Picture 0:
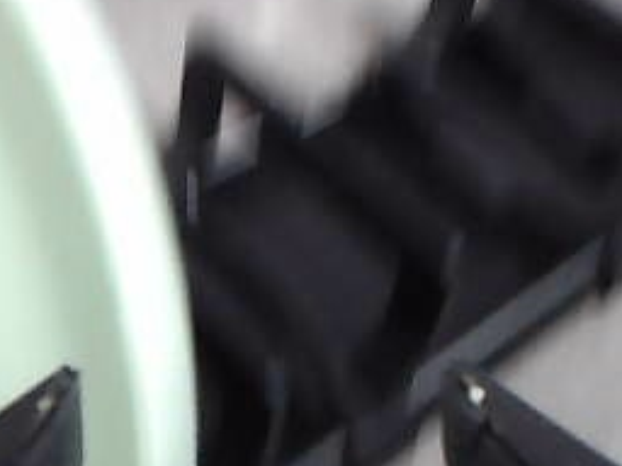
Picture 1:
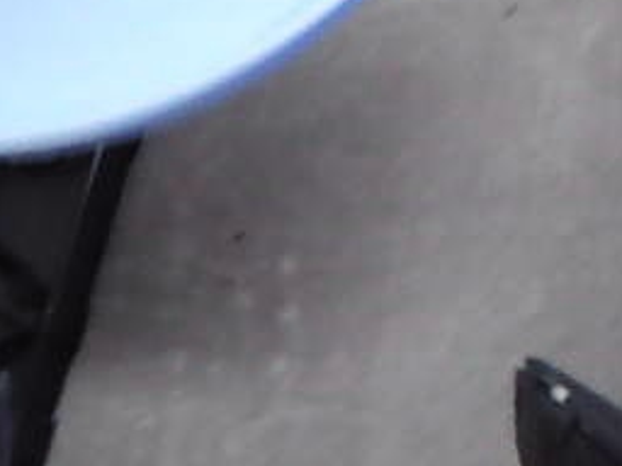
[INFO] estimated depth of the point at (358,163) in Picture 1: 49.7 centimetres.
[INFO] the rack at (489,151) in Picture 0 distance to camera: 37.9 centimetres.
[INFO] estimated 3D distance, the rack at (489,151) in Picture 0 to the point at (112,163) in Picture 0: 25.0 centimetres.
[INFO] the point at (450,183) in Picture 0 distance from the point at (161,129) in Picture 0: 10.4 centimetres.
